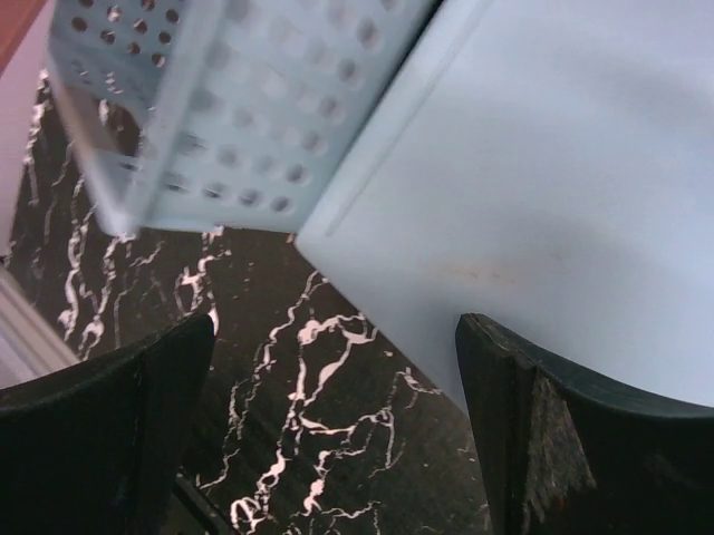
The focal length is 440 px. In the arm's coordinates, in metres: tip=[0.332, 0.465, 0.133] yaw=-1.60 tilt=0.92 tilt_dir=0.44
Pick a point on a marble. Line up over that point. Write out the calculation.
Marble: at (324, 435)
Spot straight below the gripper: (368, 309)
Gap right in the picture ≈ -0.077 m
Gap up in the picture ≈ -0.107 m
Picture right, in the arm's axes = (cos(yaw), sin(yaw)) = (cos(-1.60), sin(-1.60)) = (-0.029, -1.000)
Picture up, in the arm's axes = (-sin(yaw), cos(yaw)) = (1.000, -0.029)
Move = gap right · picture right + gap up · picture up = -0.077 · (-0.029, -1.000) + (-0.107) · (1.000, -0.029) = (-0.105, 0.080) m
Target = tip + move = (0.332, 0.465) + (-0.105, 0.080) = (0.227, 0.545) m
Length of the move = √((-0.105)² + 0.080²) = 0.132 m
Lined up before moving (within 0.02 m)? 0.132 ≥ 0.02, so no
